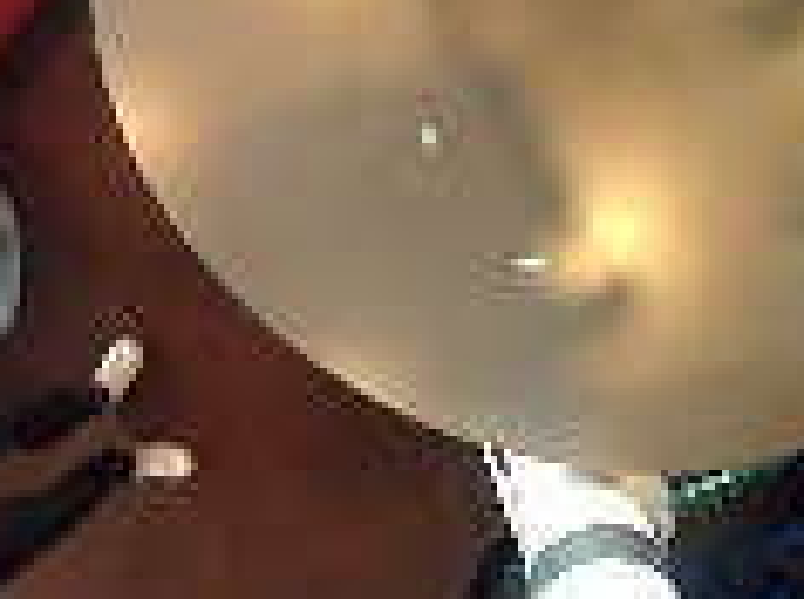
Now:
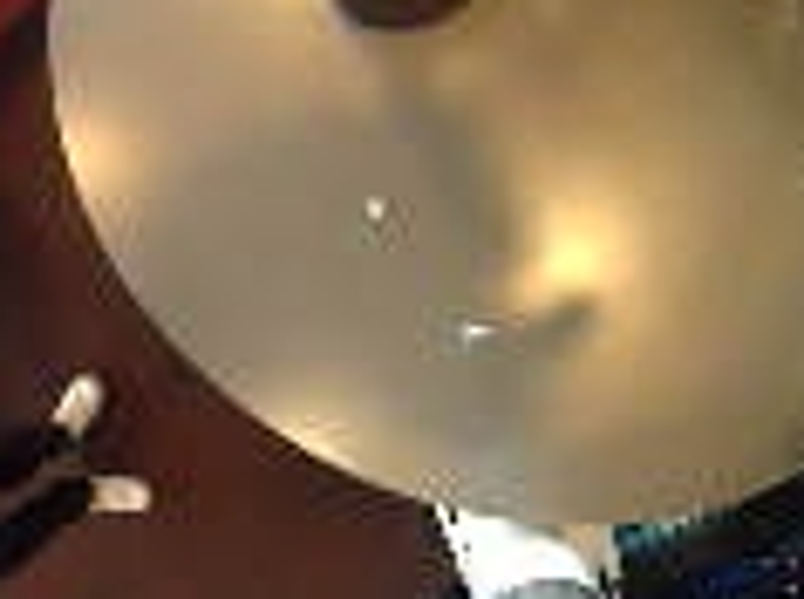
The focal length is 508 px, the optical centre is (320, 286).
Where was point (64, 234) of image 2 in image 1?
[105, 198]
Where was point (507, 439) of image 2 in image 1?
[560, 383]
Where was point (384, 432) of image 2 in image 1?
[440, 377]
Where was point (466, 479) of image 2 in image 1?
[521, 424]
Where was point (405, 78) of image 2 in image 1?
[457, 18]
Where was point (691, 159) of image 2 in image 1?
[744, 103]
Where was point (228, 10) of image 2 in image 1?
out of view
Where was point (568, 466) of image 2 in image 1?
[621, 412]
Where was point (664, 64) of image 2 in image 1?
[715, 7]
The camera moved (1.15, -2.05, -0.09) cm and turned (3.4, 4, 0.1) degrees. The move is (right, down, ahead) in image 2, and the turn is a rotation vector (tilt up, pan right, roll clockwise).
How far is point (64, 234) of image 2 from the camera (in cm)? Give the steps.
Same point in image 1: (105, 198)
Lens distortion: too large to triangulate
Depth ≈ 134.2 cm
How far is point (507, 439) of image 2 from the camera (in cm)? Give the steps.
Same point in image 1: (560, 383)
Lens distortion: too large to triangulate
Depth ≈ 33.1 cm
